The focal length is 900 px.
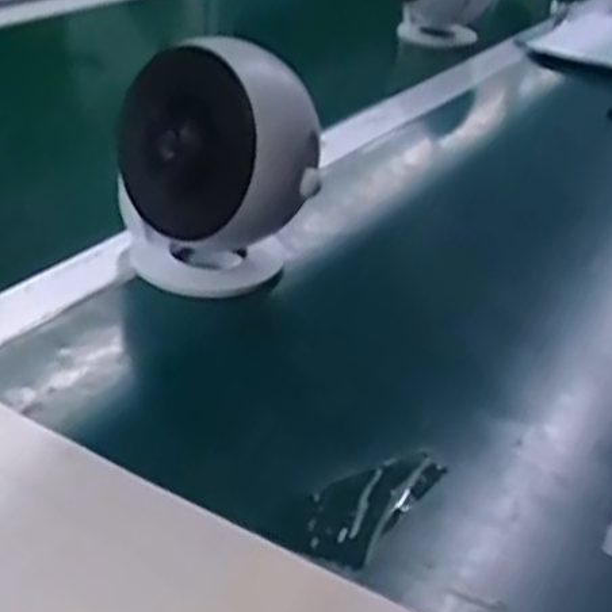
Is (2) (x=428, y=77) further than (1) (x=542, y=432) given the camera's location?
Yes

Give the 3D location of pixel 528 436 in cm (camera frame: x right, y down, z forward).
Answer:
(10.7, 6.3, 43.0)

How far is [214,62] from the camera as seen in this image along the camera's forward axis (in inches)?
18.41

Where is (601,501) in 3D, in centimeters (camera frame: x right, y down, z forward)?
(13.2, 8.7, 39.7)

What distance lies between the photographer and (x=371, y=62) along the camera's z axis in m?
1.104

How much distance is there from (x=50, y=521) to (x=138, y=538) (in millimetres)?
36

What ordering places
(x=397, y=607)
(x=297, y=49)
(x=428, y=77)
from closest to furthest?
(x=397, y=607) → (x=428, y=77) → (x=297, y=49)

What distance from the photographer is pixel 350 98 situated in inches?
46.20

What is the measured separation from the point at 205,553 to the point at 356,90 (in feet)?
2.930

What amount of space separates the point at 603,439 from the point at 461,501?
0.089 meters

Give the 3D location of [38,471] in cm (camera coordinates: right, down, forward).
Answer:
(-11.2, 7.0, 37.8)

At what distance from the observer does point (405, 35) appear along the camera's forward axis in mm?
1033

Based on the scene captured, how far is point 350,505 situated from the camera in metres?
0.377

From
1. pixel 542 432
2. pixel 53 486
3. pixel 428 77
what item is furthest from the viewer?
pixel 428 77

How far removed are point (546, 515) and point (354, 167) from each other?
0.365m

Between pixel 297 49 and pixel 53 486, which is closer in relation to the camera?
pixel 53 486

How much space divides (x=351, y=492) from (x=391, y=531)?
2.6 centimetres

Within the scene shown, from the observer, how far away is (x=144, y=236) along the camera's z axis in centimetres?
54.1

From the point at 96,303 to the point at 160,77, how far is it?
126 millimetres

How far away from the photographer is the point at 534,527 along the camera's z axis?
1.245 feet

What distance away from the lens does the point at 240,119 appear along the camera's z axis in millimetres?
459

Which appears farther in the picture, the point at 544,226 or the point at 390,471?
the point at 544,226

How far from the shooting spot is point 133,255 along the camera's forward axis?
0.535 meters
